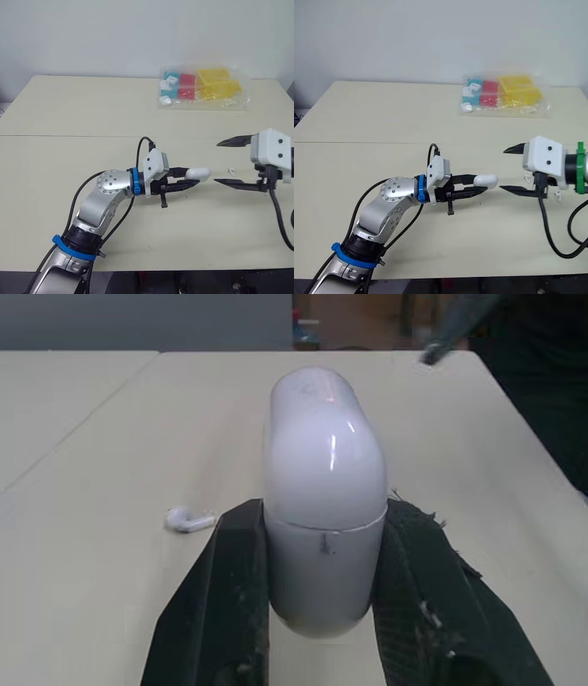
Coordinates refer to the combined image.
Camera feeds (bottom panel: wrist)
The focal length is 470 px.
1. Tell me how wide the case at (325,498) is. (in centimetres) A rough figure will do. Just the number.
2
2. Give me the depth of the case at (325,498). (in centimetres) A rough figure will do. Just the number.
7
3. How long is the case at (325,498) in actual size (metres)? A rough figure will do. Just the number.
0.05
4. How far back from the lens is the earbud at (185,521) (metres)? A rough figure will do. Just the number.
0.28
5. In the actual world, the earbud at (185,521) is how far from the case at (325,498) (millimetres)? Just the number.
223
